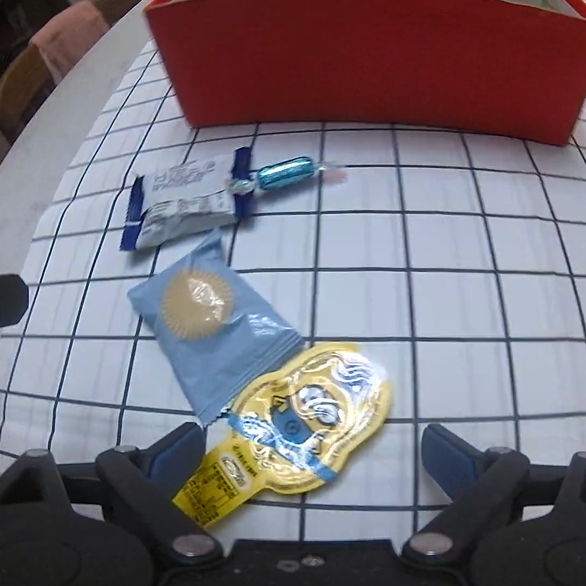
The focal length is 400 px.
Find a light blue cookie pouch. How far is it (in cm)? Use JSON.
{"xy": [255, 341], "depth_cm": 18.2}
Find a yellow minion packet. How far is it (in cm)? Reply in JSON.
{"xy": [296, 421], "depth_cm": 16.4}
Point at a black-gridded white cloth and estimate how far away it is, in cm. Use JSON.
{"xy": [546, 302], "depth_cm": 18.3}
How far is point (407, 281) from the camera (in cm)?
19.6
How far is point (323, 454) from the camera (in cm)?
15.8
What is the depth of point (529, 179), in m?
0.21
